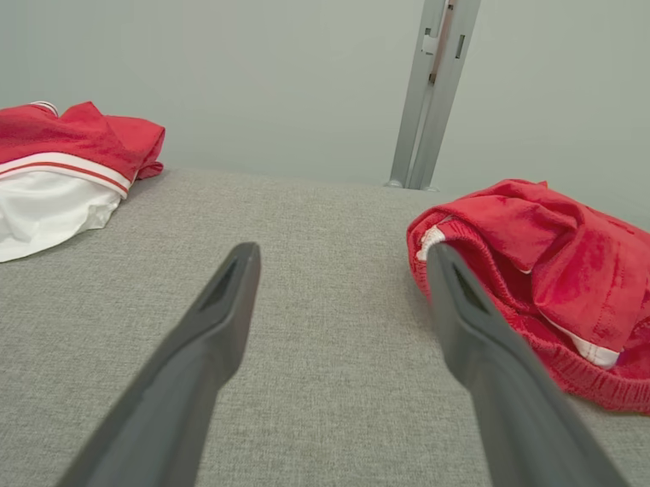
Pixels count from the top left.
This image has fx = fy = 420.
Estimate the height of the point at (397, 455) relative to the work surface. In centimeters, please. Its height is 0.0 cm.
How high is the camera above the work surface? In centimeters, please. It's 19.7 cm up.
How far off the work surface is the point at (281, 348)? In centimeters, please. Its height is 0.0 cm.
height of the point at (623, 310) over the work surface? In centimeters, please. Its height is 4.3 cm.
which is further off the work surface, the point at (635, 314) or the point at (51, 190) It's the point at (635, 314).
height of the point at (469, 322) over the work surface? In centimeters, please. Its height is 14.0 cm.
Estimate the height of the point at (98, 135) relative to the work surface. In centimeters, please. Its height is 5.0 cm.
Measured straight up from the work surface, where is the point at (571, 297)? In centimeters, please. Its height is 3.7 cm.
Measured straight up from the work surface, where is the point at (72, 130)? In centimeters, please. It's 5.4 cm up.
